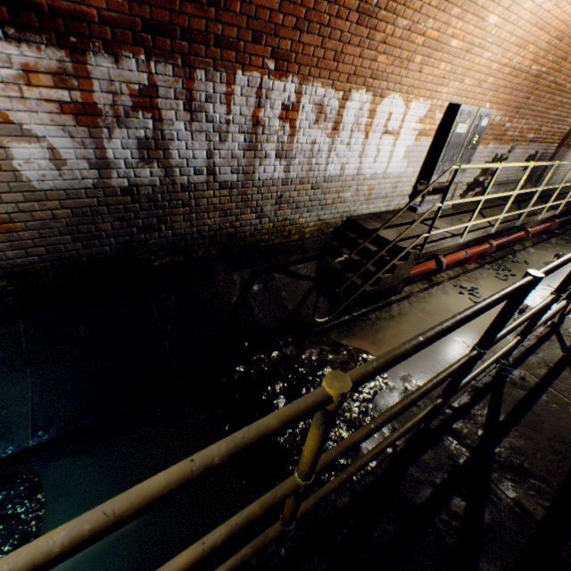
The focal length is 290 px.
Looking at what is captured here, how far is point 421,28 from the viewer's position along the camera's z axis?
365cm

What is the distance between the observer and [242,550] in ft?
3.77

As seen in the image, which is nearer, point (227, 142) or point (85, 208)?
point (85, 208)

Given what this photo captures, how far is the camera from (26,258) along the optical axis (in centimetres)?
288

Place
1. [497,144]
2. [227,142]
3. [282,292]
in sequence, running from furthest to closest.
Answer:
1. [497,144]
2. [282,292]
3. [227,142]

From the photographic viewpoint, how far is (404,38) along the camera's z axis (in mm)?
3668

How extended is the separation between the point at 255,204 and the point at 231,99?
1287 mm

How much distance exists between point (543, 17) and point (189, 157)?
18.9 feet

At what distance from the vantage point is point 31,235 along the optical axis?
110 inches

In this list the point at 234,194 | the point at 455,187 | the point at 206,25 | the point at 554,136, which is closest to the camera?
the point at 206,25

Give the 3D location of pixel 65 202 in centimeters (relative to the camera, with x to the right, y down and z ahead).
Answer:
(-216, -81, 281)

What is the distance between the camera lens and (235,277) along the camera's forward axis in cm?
417

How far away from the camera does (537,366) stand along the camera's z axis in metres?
2.63

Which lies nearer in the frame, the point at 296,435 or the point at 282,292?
the point at 296,435

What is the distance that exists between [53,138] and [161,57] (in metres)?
1.20

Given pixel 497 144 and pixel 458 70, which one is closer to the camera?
pixel 458 70

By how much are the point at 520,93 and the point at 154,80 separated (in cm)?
721

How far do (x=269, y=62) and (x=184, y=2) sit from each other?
95 cm

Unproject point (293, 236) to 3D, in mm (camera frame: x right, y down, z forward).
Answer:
(126, -811, 4762)

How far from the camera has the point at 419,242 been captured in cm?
468

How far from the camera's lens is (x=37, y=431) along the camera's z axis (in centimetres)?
246

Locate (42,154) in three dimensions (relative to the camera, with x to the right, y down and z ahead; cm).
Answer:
(-215, -116, 252)

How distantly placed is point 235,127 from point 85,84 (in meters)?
1.43
